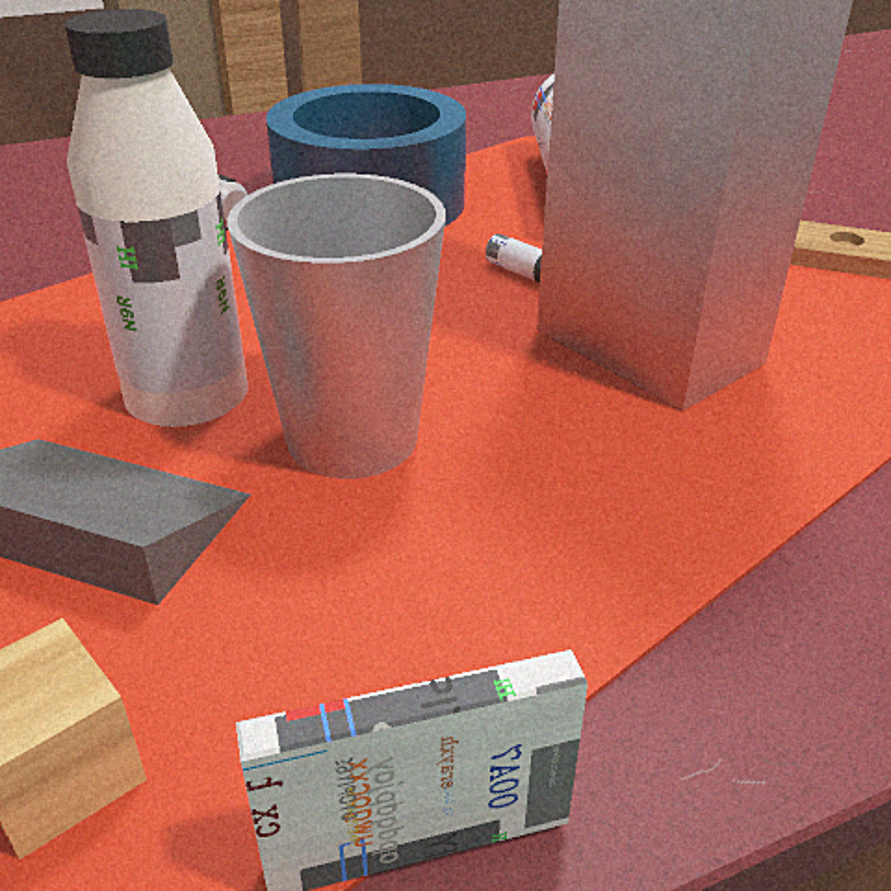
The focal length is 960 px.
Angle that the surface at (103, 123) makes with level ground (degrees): 68
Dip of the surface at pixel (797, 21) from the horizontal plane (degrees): 90
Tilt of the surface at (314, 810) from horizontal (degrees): 90
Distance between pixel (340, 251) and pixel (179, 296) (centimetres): 5.7
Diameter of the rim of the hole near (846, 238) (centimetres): 1.6
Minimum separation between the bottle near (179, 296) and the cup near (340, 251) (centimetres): 1.7
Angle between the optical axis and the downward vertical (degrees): 53
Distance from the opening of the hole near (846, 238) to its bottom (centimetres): 0.5
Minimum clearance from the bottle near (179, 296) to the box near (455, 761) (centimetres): 18.0
